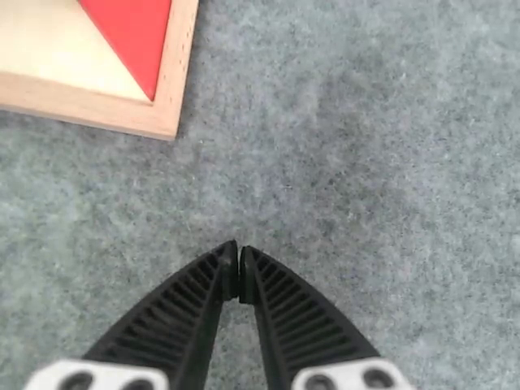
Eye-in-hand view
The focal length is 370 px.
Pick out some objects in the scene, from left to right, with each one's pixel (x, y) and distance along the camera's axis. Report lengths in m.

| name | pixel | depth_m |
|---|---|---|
| wooden puzzle tray | [58, 60] | 0.125 |
| red triangle puzzle piece | [135, 30] | 0.128 |

